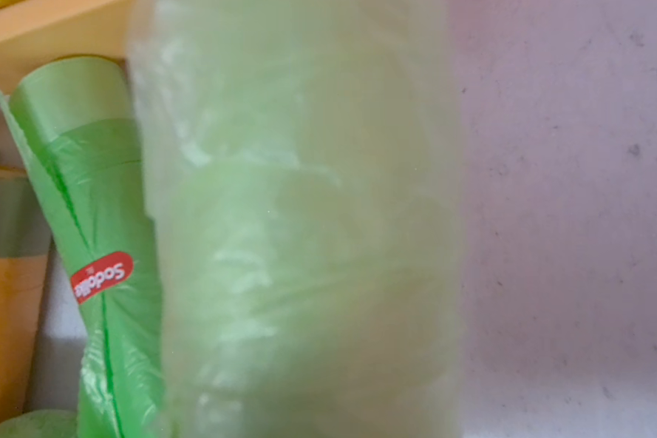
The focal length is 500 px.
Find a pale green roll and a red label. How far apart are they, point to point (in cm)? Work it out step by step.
Pale green roll: pixel (290, 58), depth: about 6.6 cm
Red label: pixel (98, 276), depth: about 15.7 cm
Gap in the image plane: about 7.9 cm
Depth gap = 15.7 - 6.6 = 9.1 cm
Total distance = sqrt(gap in the image plane^2 + depth gap^2) = sqrt(7.9^2 + 9.1^2) = 12.1 cm
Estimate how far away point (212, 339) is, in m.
0.066
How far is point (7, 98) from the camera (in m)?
0.178
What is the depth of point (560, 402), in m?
0.146
